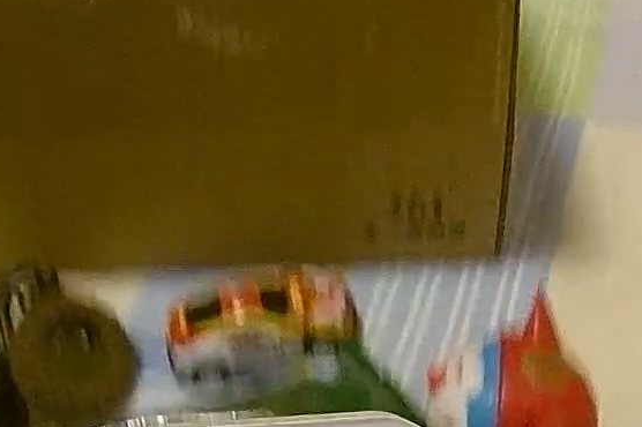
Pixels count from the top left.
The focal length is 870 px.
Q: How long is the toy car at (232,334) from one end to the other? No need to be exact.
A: Around 0.06 meters, longest side.
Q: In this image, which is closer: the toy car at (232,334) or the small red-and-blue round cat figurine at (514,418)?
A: It's the small red-and-blue round cat figurine.
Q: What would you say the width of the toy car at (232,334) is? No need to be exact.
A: Looks like 0.03 meters.
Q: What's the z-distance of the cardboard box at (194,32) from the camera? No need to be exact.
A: I'd say 0.25 meters.
